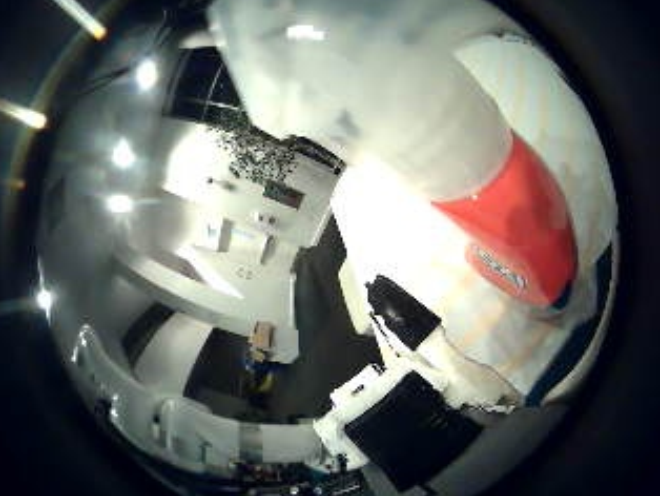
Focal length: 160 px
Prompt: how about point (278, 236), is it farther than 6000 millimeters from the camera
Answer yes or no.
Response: no

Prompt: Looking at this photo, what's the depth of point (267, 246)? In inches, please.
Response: around 152.3 inches

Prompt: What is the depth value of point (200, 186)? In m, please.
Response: around 2.585 meters

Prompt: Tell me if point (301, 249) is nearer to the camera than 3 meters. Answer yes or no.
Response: no

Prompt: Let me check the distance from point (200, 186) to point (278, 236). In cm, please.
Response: around 205.0 centimeters

